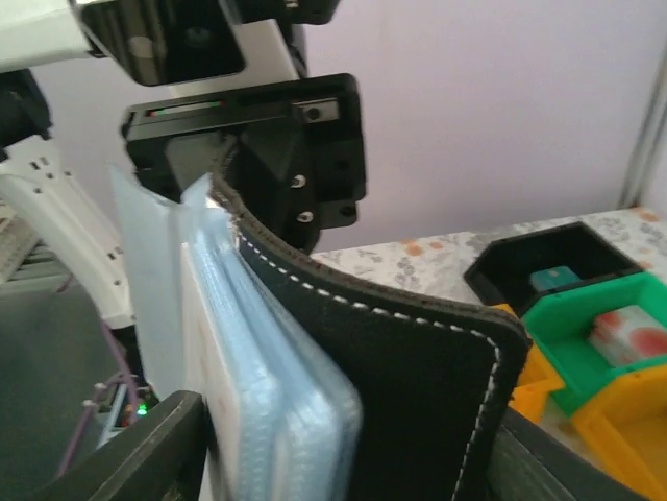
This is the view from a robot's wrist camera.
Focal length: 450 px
camera-to-point (x=168, y=187) distance (centimeters) ... 19.4
point (x=524, y=256) depth estimate (centimeters) ... 64.1
point (x=554, y=268) z distance from camera (centimeters) ... 66.0
point (x=581, y=399) distance from viewpoint (centimeters) ... 45.2
true distance point (x=581, y=399) to point (x=318, y=285) (centimeters) ... 48.4
farthest of point (x=434, y=364) and point (x=417, y=240) ... point (x=417, y=240)
point (x=318, y=285) depth estimate (centimeters) ... 6.5
